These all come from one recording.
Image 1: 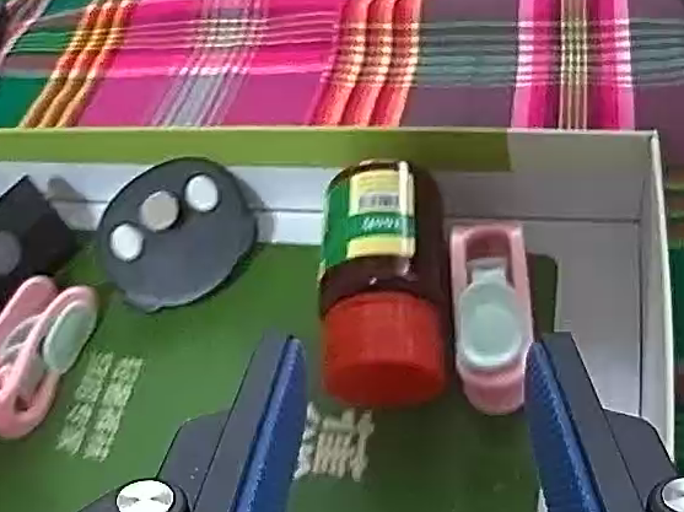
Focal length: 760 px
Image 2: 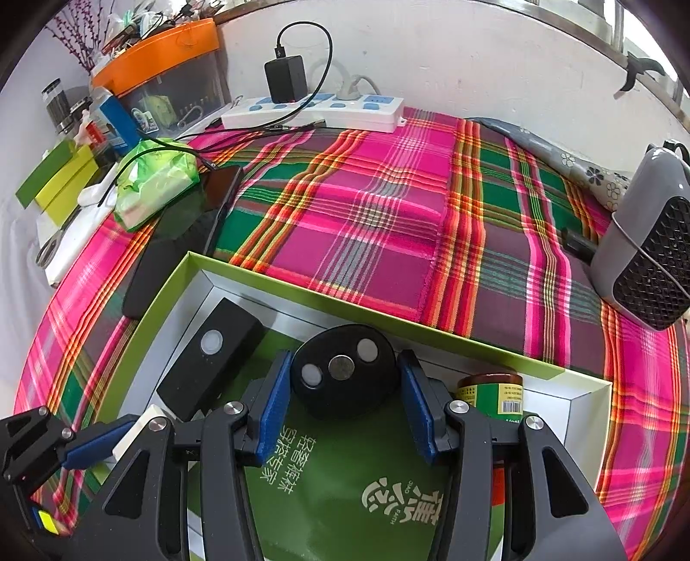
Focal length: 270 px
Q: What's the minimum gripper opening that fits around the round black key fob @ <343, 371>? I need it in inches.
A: 1.8 inches
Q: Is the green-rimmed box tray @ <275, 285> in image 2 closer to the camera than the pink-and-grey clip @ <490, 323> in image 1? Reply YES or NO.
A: YES
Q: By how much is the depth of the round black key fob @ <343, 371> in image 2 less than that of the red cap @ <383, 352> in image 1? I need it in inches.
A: 2.0 inches
